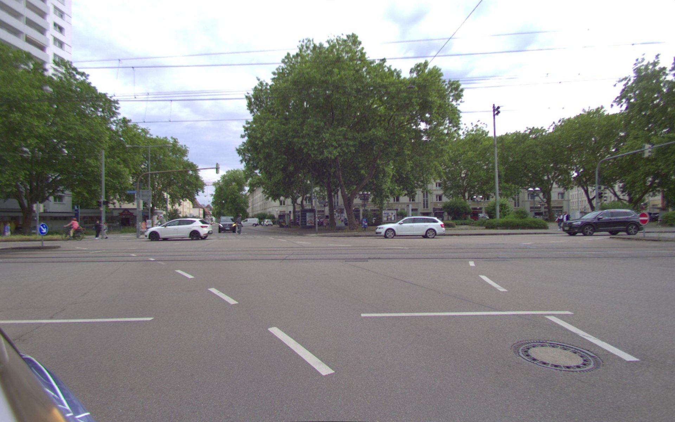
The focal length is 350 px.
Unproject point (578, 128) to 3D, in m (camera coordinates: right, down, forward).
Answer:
(40.10, -12.86, 57.09)

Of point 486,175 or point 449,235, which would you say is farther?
point 486,175

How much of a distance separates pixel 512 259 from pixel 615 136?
192 feet

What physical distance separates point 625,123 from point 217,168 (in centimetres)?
5703

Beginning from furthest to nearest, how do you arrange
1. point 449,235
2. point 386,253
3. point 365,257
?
point 449,235 > point 386,253 > point 365,257

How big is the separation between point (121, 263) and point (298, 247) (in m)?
7.40

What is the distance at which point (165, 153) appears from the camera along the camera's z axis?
6572 cm

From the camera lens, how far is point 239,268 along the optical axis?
9771 mm

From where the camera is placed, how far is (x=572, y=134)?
189ft

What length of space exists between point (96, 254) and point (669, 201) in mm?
90516

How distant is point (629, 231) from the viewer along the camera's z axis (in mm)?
22511

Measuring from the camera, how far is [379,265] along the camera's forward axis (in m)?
9.47

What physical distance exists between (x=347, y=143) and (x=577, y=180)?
59.4 m

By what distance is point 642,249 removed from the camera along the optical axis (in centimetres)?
1236

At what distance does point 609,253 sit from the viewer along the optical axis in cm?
1116

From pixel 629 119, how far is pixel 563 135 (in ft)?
41.0

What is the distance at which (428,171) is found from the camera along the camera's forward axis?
101 ft

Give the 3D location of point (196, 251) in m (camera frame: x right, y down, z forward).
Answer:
(-6.05, 1.81, 15.61)

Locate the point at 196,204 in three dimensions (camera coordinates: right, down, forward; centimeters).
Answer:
(-2587, -98, 6680)

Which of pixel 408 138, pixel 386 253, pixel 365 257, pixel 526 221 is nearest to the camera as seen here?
pixel 365 257

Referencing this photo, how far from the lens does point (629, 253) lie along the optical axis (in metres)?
11.1

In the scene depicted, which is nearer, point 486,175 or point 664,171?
point 664,171

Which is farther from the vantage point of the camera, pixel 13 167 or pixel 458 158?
pixel 458 158
